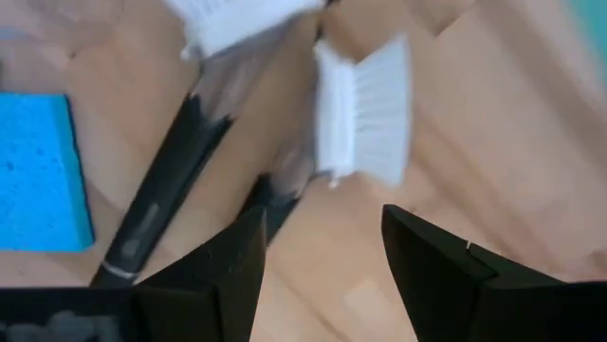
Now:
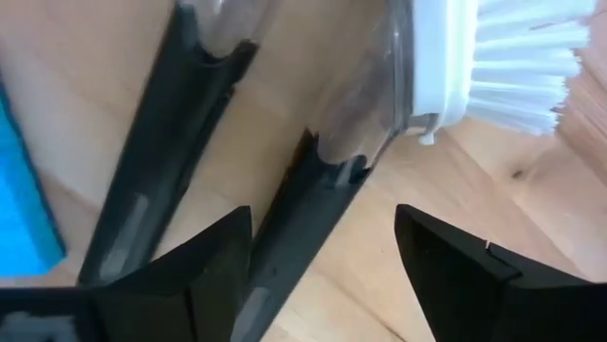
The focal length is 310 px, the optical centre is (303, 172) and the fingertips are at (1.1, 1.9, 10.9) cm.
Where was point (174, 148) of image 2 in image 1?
[178, 176]
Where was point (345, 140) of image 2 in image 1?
[290, 178]
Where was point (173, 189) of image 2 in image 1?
[173, 203]
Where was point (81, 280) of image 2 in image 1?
[107, 258]
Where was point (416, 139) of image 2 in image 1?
[327, 183]
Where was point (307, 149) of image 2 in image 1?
[262, 184]
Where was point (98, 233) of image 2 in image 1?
[123, 227]
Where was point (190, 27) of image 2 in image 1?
[195, 107]
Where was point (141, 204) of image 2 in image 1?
[154, 210]
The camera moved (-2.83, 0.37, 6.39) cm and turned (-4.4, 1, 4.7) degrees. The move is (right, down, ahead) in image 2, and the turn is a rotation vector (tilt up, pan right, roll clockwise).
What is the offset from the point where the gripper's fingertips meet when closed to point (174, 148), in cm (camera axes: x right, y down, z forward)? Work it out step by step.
Match in image 1: (178, 176)
Lens distortion: small
Without the rotation = (178, 176) rotated by (4.4, -1, -4.7) degrees = (171, 163)
Disparity in y = 163 - 148 = 15 px
Pixels from centre = 163 - 172 = -9 px
Depth = (focal length · move down - pixels from centre · move ahead) / disparity = (310 · 0.37 - (-9) · 6.39) / 15 = (114.7 - (-57.51)) / 15 = 172.21 / 15 = 11.5 cm
Right of the camera = (x - centre x) · depth / focal length = (174 - 303) · 11.5 / 310 = -4.8 cm
Down from the camera = (y - centre y) · depth / focal length = (148 - 172) · 11.5 / 310 = -0.9 cm
Offset = (right, down, depth) - fingertips = (-4.8, -0.9, 11.5) - (1.1, 1.9, 10.9) = (-5.9, -2.8, 0.6) cm
Between the fingers? no
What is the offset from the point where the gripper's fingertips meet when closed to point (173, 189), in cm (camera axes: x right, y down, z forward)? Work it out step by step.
Match in image 1: (173, 203)
Lens distortion: small
Without the rotation = (173, 203) rotated by (4.4, -1, -4.7) degrees = (169, 190)
Disparity in x = 169 - 173 = -4 px, too small to triangulate
Depth by eye ≈ 12.1 cm
Right of the camera = (x - centre x) · depth / focal length = (173 - 303) · 12.1 / 310 = -5.1 cm
Down from the camera = (y - centre y) · depth / focal length = (189 - 172) · 12.1 / 310 = 0.7 cm
Offset = (right, down, depth) - fingertips = (-5.1, 0.7, 12.1) - (1.1, 1.9, 10.9) = (-6.2, -1.2, 1.2) cm
Between the fingers? no
